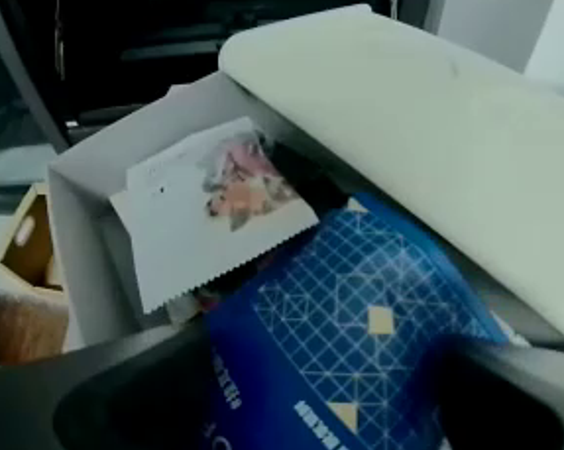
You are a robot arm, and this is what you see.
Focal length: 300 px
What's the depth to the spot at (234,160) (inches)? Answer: 6.1 in.
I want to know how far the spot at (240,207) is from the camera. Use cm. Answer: 14.3 cm.
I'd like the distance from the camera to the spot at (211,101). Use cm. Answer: 18.4 cm.
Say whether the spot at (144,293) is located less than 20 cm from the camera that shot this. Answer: Yes.
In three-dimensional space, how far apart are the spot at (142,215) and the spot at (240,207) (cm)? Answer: 6.0 cm.
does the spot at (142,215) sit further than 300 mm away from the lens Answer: No.
